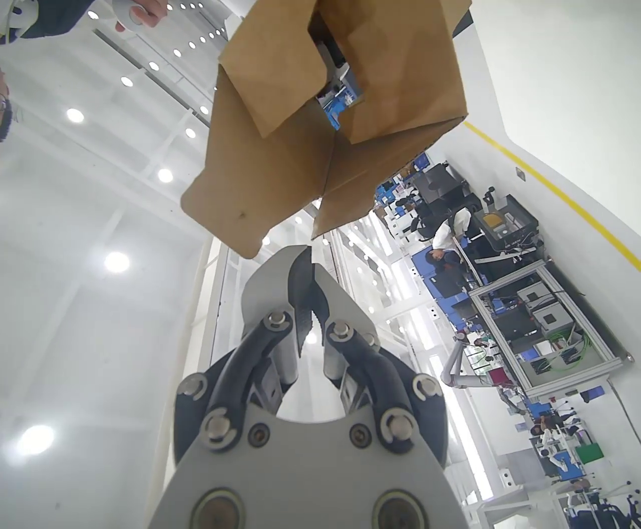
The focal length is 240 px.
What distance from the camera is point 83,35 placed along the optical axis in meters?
7.279

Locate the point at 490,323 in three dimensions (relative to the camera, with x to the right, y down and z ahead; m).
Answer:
(1.971, 0.622, 2.597)

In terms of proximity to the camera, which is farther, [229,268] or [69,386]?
[229,268]

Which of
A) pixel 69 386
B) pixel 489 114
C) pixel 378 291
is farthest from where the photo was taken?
pixel 378 291

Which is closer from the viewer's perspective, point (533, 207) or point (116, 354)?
point (533, 207)

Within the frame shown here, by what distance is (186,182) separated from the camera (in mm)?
8709

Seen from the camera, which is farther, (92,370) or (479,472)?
(479,472)

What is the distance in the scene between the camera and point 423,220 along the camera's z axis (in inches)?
153.96

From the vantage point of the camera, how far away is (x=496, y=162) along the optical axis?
240.1 centimetres

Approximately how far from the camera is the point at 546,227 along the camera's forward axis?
2.155m

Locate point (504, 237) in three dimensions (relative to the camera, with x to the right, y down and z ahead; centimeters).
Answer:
(201.1, -31.9, 244.6)

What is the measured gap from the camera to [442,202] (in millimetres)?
3968

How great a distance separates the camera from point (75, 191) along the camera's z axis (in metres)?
6.304

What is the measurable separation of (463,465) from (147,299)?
10347mm

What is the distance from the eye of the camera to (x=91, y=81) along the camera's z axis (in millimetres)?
7248

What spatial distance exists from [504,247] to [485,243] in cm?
30.7

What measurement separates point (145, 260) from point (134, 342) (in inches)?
95.59

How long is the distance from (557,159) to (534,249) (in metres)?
2.814

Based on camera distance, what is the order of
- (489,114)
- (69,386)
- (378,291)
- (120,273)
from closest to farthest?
(489,114) → (69,386) → (120,273) → (378,291)

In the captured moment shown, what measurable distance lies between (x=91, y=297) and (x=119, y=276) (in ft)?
2.830

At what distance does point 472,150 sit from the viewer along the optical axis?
2762mm

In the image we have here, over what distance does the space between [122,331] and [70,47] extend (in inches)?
381.77

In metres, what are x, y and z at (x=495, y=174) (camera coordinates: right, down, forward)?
(2.039, -1.049, 2.580)
